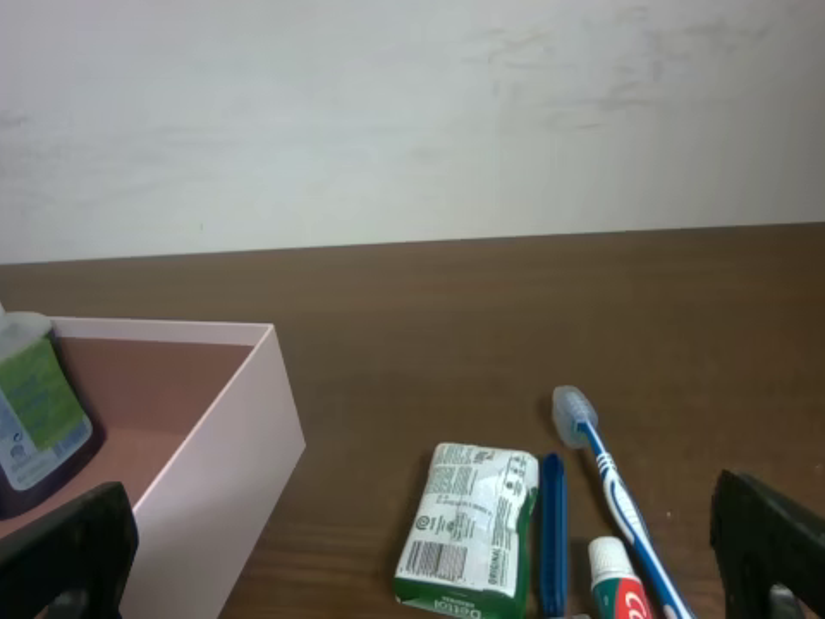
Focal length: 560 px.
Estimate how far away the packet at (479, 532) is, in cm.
25.6
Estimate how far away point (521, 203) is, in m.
0.596
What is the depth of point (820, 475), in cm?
29.6
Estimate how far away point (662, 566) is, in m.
0.260
